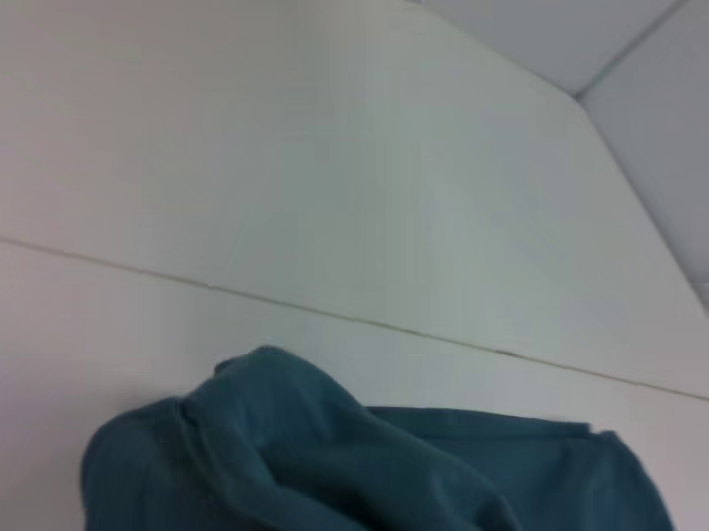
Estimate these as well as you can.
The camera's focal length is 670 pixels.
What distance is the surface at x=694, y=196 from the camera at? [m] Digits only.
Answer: 0.943
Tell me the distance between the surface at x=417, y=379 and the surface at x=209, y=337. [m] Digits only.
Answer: 0.156
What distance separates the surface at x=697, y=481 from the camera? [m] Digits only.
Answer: 0.607
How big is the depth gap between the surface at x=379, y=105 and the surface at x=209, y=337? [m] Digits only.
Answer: 0.311
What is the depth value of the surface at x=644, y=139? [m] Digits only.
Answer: 1.021
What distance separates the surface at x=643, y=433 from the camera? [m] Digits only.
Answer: 0.605
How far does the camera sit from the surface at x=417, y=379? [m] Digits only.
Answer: 0.466
